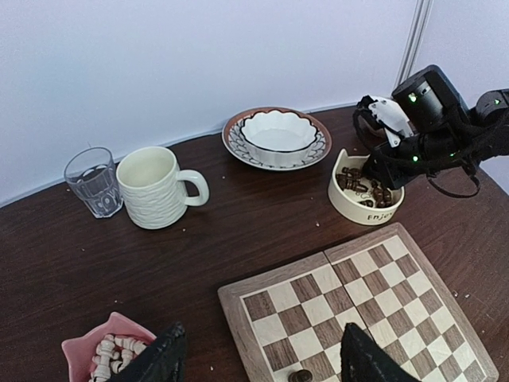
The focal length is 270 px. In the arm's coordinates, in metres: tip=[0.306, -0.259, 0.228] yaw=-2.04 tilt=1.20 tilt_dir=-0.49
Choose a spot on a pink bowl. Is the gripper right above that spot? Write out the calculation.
Pink bowl: at (78, 349)
Going straight down, the gripper lands: below the picture
Gap right in the picture ≈ -0.195 m
Gap up in the picture ≈ 0.003 m
Picture right, in the arm's axes = (cos(yaw), sin(yaw)) = (cos(-2.04), sin(-2.04)) = (-0.452, -0.892)
Picture up, in the arm's axes = (-sin(yaw), cos(yaw)) = (0.892, -0.452)
Move = gap right * picture right + gap up * picture up = -0.195 * (-0.452, -0.892) + 0.003 * (0.892, -0.452) = (0.091, 0.173) m
New position = tip + move = (0.306, -0.259) + (0.091, 0.173) = (0.397, -0.086) m
Distance to move = sqrt(0.091^2 + 0.173^2) = 0.195 m
Lined up (within 0.02 m)? 0.195 >= 0.02, so no
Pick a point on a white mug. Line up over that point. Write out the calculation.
White mug: at (149, 204)
Going straight down, the gripper lands: below the picture
Gap right in the picture ≈ -0.149 m
Gap up in the picture ≈ 0.205 m
Picture right, in the arm's axes = (cos(yaw), sin(yaw)) = (cos(-2.04), sin(-2.04)) = (-0.452, -0.892)
Picture up, in the arm's axes = (-sin(yaw), cos(yaw)) = (0.892, -0.452)
Move = gap right * picture right + gap up * picture up = -0.149 * (-0.452, -0.892) + 0.205 * (0.892, -0.452) = (0.250, 0.040) m
New position = tip + move = (0.306, -0.259) + (0.250, 0.040) = (0.556, -0.219) m
Distance to move = sqrt(0.250^2 + 0.040^2) = 0.253 m
Lined up already (within 0.02 m)? 0.253 >= 0.02, so no
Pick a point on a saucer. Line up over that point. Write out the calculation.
Saucer: at (234, 139)
Going straight down, the gripper lands: below the picture
Gap right in the picture ≈ -0.049 m
Gap up in the picture ≈ 0.392 m
Picture right, in the arm's axes = (cos(yaw), sin(yaw)) = (cos(-2.04), sin(-2.04)) = (-0.452, -0.892)
Picture up, in the arm's axes = (-sin(yaw), cos(yaw)) = (0.892, -0.452)
Move = gap right * picture right + gap up * picture up = -0.049 * (-0.452, -0.892) + 0.392 * (0.892, -0.452) = (0.372, -0.133) m
New position = tip + move = (0.306, -0.259) + (0.372, -0.133) = (0.678, -0.392) m
Distance to move = sqrt(0.372^2 + (-0.133)^2) = 0.395 m
Lined up already (within 0.02 m)? 0.395 >= 0.02, so no
